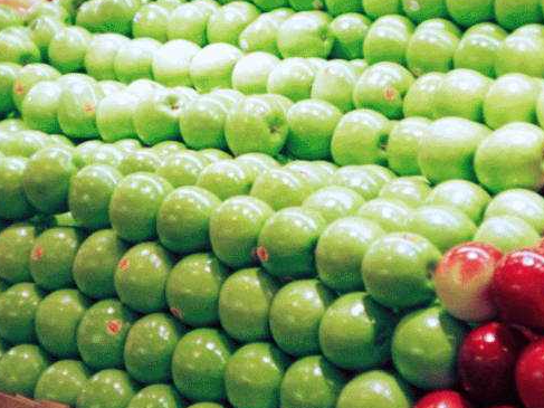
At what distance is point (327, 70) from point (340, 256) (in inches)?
23.1

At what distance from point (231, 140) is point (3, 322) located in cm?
56

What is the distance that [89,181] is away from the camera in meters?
2.12

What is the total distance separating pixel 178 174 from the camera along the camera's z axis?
2.11m

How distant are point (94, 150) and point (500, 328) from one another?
39.5 inches

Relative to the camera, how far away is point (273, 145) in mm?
2220

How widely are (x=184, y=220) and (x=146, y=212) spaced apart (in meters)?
0.10

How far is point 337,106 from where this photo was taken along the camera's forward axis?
90.1 inches

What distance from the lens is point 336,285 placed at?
1844mm

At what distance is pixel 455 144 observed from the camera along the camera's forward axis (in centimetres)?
201

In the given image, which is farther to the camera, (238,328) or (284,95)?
(284,95)

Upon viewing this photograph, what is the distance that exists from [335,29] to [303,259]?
27.9 inches

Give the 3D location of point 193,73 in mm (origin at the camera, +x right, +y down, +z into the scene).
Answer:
(-171, -286, 2466)

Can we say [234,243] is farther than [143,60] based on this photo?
No

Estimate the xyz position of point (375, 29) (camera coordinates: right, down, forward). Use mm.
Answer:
(213, -358, 2313)

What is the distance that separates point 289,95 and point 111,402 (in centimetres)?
73

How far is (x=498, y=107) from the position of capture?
6.65 ft

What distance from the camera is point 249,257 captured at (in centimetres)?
196

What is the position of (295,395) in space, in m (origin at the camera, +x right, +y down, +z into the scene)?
(0.04, 0.30, 1.82)

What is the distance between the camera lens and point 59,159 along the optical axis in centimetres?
217

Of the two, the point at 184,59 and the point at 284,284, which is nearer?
the point at 284,284
